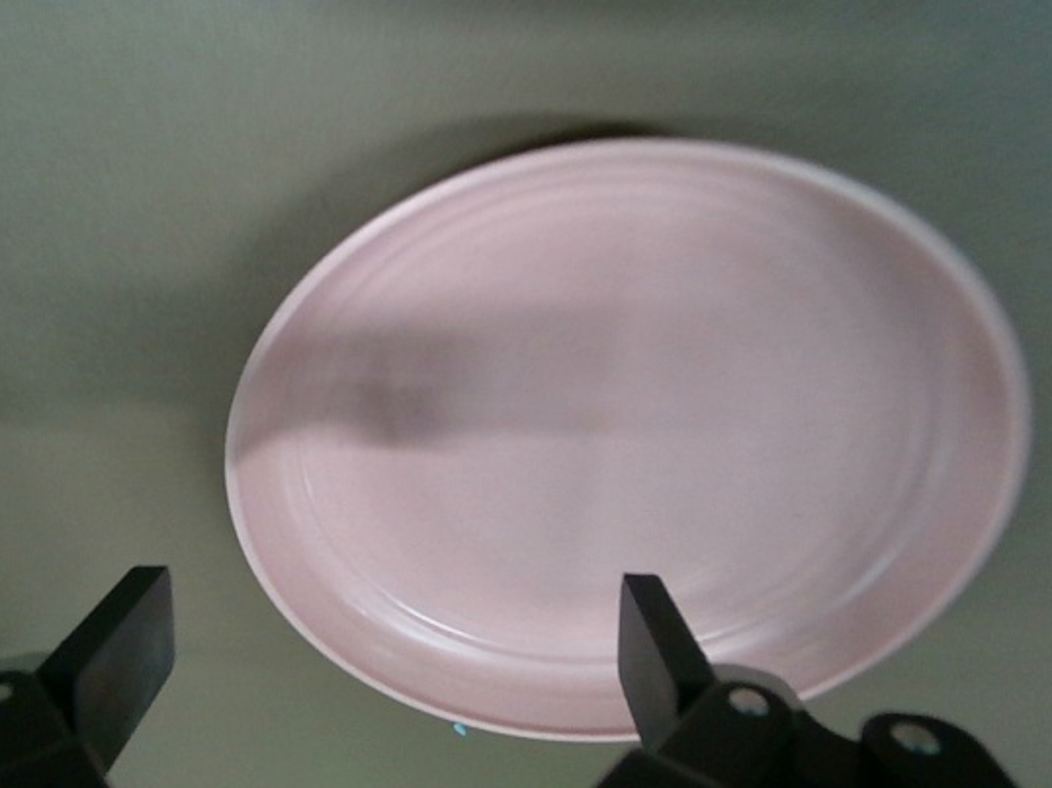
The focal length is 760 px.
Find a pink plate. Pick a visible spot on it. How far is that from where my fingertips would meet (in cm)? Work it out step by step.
Where the fingertips would meet: pixel (398, 613), depth ≈ 16.4 cm
Pink plate: pixel (636, 437), depth ≈ 21.2 cm
Ahead = object depth - fingertip depth = 21.2 - 16.4 = 4.8 cm
Right of the fingertips ≈ 6.4 cm
Down from the fingertips ≈ -3.2 cm
Straight-line distance = sqrt(ahead^2 + right^2 + down^2) = sqrt(4.8^2 + 6.4^2 + (-3.2)^2) = 8.6 cm
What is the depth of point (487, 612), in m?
0.24
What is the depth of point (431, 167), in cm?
17.8
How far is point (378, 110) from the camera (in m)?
0.17
